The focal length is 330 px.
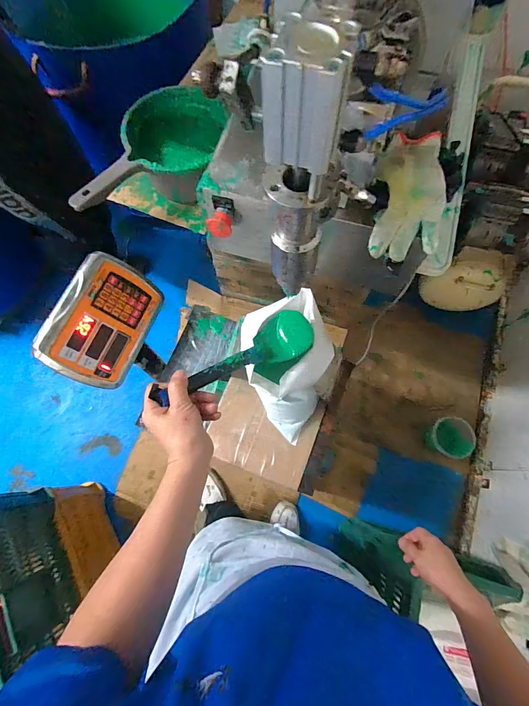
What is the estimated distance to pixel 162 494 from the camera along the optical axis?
361 millimetres

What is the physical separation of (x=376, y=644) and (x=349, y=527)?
0.97 m

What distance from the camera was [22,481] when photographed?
3.923 feet

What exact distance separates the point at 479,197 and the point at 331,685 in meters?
1.17

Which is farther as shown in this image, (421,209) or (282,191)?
(421,209)

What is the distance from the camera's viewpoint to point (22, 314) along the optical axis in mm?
1320

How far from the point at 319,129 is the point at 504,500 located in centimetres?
125.4

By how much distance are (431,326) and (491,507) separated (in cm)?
64.3

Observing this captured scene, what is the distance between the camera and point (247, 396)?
75.5 cm

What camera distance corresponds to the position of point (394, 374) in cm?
125.9

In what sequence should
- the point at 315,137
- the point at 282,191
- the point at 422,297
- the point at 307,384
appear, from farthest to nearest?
the point at 422,297, the point at 307,384, the point at 282,191, the point at 315,137

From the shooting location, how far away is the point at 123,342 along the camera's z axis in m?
0.69

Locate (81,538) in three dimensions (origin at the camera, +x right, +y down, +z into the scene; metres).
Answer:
(-0.513, 0.518, 0.936)

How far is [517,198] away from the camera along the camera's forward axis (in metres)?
0.95

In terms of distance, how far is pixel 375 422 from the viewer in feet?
4.08

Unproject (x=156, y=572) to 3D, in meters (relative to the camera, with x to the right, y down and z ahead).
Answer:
(-0.105, 0.214, 0.327)

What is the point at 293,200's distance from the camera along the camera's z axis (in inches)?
9.10

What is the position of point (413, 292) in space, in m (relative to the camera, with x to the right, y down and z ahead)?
(0.577, -0.235, 1.295)

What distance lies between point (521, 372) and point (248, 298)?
985 millimetres

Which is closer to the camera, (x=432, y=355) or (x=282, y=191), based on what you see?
(x=282, y=191)

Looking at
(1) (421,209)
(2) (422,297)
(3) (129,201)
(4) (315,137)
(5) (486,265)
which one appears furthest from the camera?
(2) (422,297)

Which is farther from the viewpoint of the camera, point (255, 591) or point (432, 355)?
point (432, 355)

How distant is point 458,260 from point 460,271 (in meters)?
0.04
